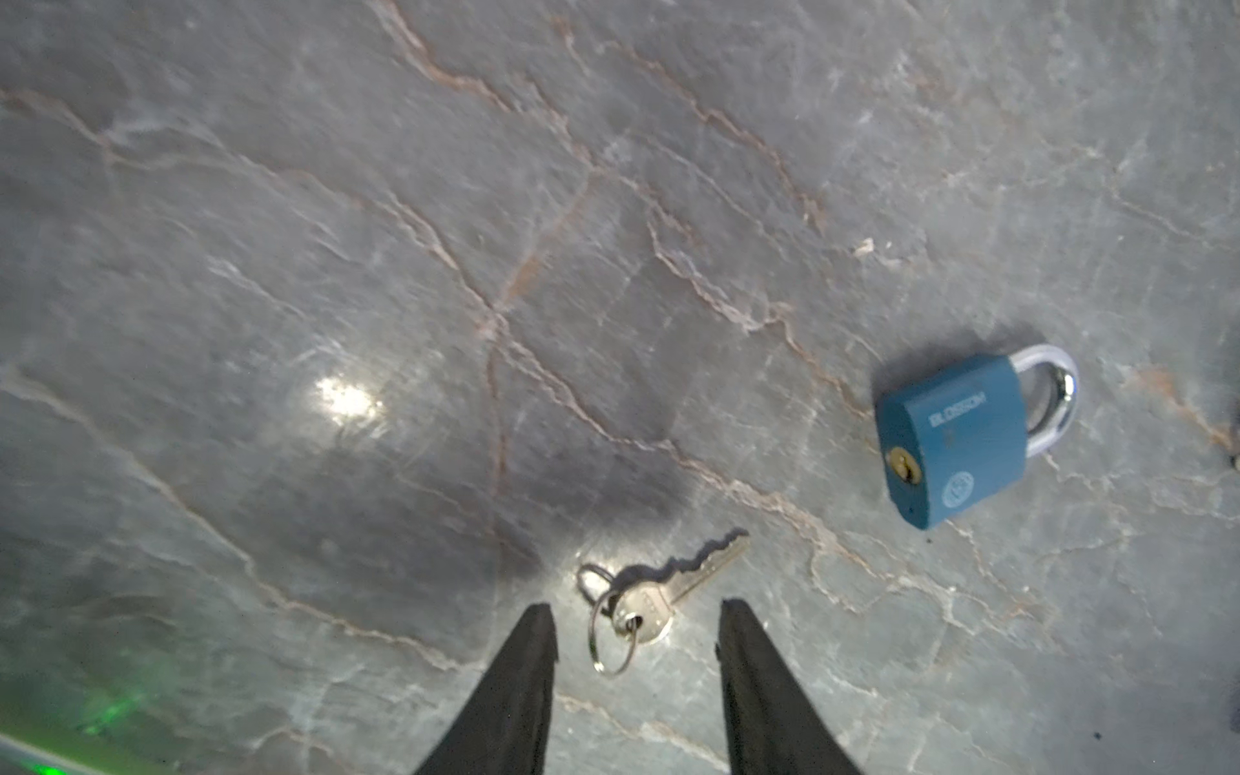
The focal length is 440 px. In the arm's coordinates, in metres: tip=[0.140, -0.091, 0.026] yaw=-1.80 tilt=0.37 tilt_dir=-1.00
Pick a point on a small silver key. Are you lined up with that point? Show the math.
Small silver key: at (661, 589)
Spot straight below the gripper: (603, 573)
Error right in the picture: about 0.016 m
Error up in the picture: about -0.008 m
Picture right, in the arm's axes = (cos(yaw), sin(yaw)) = (cos(-1.80), sin(-1.80)) = (-0.227, -0.974)
Picture up, in the arm's axes = (-sin(yaw), cos(yaw)) = (0.974, -0.227)
Move = error right * picture right + error up * picture up = 0.016 * (-0.227, -0.974) + (-0.008) * (0.974, -0.227) = (-0.011, -0.014) m
New position = tip + move = (0.140, -0.091) + (-0.011, -0.014) = (0.129, -0.105) m
Length of the move = sqrt((-0.011)^2 + (-0.014)^2) = 0.018 m
Lined up (within 0.02 m)? 0.018 < 0.02, so yes
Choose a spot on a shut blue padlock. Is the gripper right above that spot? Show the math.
Shut blue padlock: at (960, 436)
Spot straight below the gripper: (603, 573)
Error right in the picture: about 0.093 m
Error up in the picture: about 0.032 m
Picture right, in the arm's axes = (cos(yaw), sin(yaw)) = (cos(-1.80), sin(-1.80)) = (-0.227, -0.974)
Picture up, in the arm's axes = (-sin(yaw), cos(yaw)) = (0.974, -0.227)
Move = error right * picture right + error up * picture up = 0.093 * (-0.227, -0.974) + 0.032 * (0.974, -0.227) = (0.010, -0.098) m
New position = tip + move = (0.140, -0.091) + (0.010, -0.098) = (0.150, -0.189) m
Length of the move = sqrt(0.010^2 + (-0.098)^2) = 0.099 m
Lined up (within 0.02 m)? 0.099 >= 0.02, so no
